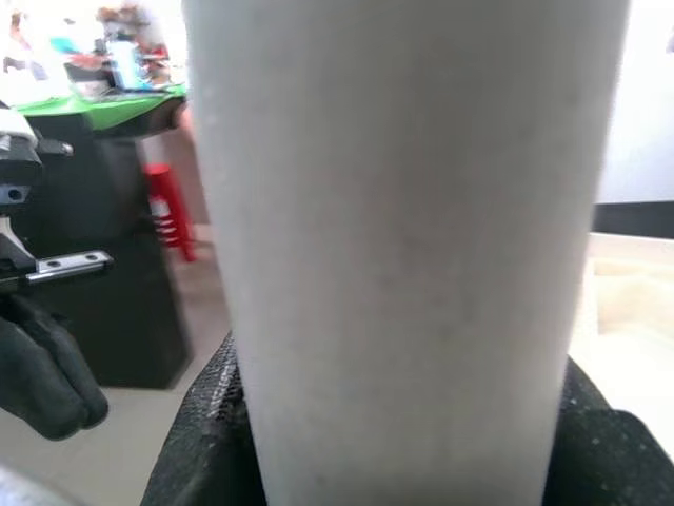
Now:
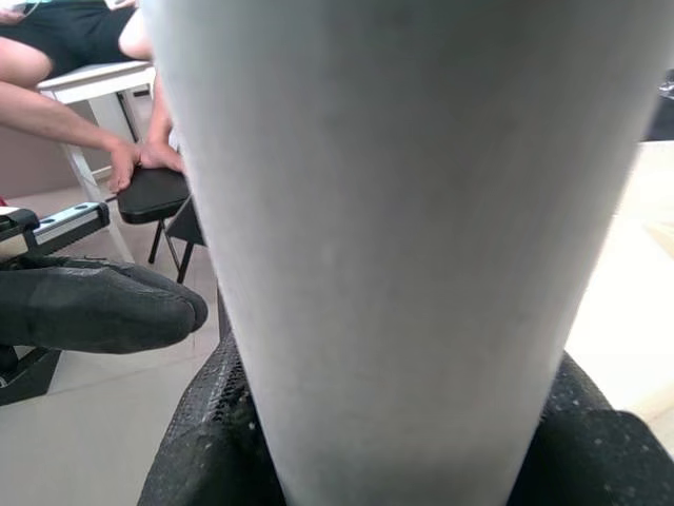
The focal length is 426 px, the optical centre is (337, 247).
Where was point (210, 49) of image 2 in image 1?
out of view
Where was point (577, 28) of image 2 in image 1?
out of view
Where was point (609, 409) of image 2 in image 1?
on the gripper
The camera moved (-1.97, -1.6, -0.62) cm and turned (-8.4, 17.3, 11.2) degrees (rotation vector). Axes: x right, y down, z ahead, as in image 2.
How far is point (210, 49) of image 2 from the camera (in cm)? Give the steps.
Same point in image 1: out of view, so can't triangulate
Depth ≈ 4.0 cm
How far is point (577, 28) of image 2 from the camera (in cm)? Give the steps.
Same point in image 1: out of view, so can't triangulate
Depth ≈ 3.6 cm
